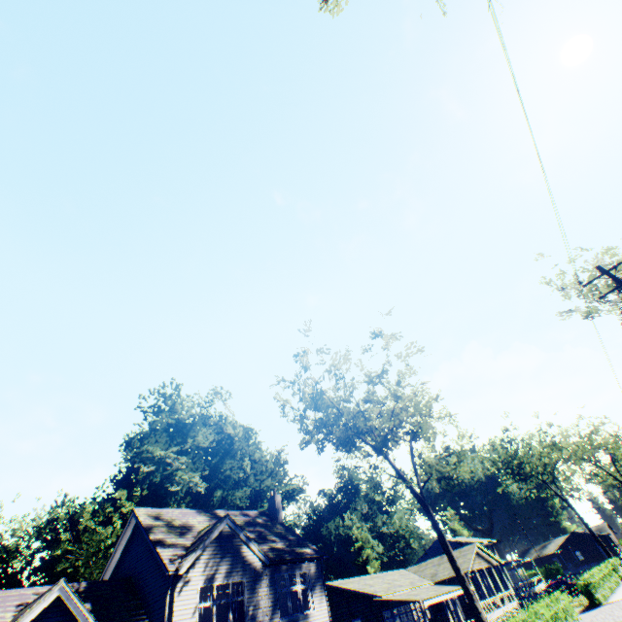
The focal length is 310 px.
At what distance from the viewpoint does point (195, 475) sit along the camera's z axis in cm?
4284

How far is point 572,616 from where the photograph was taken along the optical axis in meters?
19.5

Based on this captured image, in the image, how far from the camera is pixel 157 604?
15.1 metres

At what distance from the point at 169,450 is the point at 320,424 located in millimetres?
26027

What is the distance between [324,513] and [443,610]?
44902 mm

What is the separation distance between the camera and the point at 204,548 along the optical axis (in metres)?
16.6

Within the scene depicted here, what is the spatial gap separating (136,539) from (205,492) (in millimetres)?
32947

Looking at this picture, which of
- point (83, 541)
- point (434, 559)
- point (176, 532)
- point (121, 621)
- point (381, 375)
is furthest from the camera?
point (434, 559)

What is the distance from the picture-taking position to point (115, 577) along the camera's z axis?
62.1 feet

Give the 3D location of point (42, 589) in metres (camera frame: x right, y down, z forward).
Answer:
(-13.01, 13.48, 15.05)

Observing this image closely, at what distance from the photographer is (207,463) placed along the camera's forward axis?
4872 centimetres

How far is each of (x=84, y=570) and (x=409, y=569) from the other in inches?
1460

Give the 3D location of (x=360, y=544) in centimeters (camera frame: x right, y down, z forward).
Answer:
(893, 4253, 5659)

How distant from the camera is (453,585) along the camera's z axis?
3178cm

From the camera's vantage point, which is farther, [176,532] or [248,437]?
[248,437]

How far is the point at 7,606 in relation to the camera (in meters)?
13.6

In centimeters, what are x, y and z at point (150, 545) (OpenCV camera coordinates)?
(-915, 1335, 1769)

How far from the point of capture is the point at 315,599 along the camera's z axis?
19.2 metres

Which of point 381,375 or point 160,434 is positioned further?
point 160,434

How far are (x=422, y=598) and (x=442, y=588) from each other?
6.49 m

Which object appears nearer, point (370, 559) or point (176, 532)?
point (176, 532)

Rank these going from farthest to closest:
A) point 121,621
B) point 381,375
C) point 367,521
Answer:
point 367,521 > point 381,375 > point 121,621

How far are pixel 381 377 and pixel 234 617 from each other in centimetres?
1647
